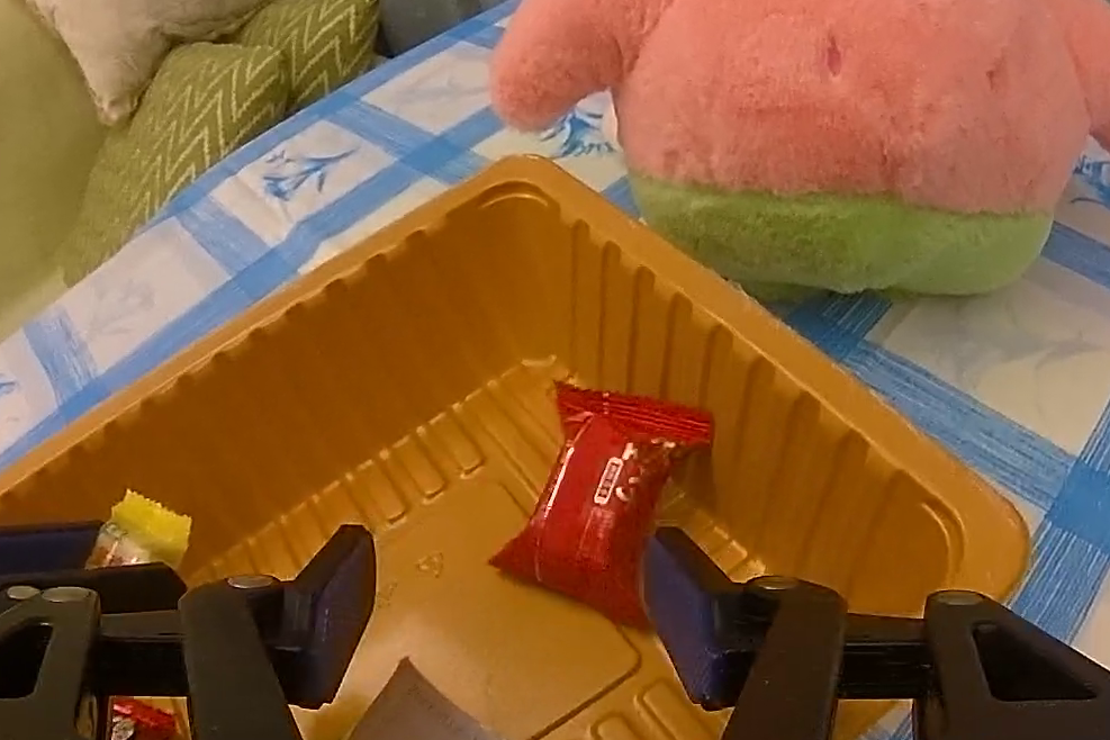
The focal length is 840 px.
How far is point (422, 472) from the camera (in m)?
0.288
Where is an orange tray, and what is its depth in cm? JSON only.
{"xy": [907, 439], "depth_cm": 17.5}
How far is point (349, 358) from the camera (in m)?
0.282
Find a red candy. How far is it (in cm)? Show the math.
Location: (603, 506)
Endpoints: (567, 597), (638, 396)
Apparent size = sqrt((638 - 567)**2 + (597 - 396)**2) = 213 px
Real size ~ 6.2 cm
Distance = focal length * real size / apparent size = 840 * 6.2 / 213 = 24.5 cm
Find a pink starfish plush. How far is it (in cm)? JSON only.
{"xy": [839, 39], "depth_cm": 20.8}
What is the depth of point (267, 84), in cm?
83.9
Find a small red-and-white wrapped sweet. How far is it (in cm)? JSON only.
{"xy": [138, 731], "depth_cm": 22.2}
